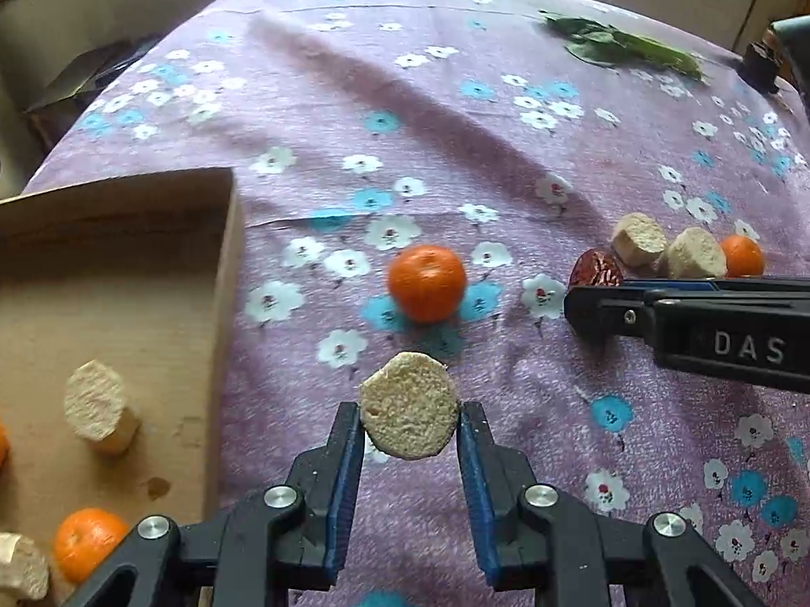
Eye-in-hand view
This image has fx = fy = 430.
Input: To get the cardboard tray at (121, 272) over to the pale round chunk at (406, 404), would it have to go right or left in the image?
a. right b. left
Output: a
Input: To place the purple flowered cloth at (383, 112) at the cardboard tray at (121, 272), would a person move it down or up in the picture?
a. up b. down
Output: b
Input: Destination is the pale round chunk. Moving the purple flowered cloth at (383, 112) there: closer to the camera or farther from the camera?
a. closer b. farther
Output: a
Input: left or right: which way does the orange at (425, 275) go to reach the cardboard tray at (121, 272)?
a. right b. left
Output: b
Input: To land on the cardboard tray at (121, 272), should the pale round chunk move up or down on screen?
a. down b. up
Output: b
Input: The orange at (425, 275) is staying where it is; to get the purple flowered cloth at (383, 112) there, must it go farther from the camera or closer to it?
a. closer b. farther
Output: a
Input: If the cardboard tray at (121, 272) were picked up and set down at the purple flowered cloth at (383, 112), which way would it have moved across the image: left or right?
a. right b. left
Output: a
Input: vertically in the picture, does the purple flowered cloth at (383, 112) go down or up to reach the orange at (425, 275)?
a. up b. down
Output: b
